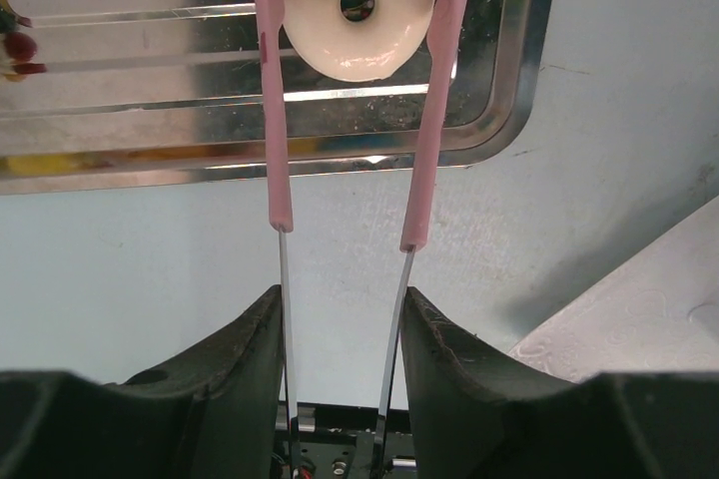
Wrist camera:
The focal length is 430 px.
**If you read the photo like a line of Hebrew text, does the tray near column 176, row 150 come after or before the middle?**
after

**Tapping the tray near column 176, row 150 on its left edge sends it which way, toward the centre or away from the centre of the image?**
toward the centre

